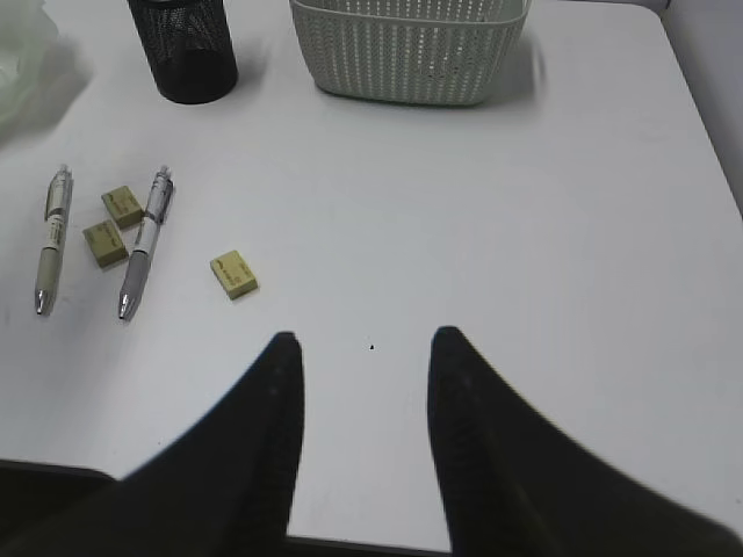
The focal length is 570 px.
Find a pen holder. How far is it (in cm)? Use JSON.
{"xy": [184, 48], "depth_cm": 48.0}
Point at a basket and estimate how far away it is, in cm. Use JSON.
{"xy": [406, 52], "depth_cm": 46.4}
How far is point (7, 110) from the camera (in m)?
0.485
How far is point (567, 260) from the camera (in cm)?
41.3
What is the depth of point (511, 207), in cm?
44.4
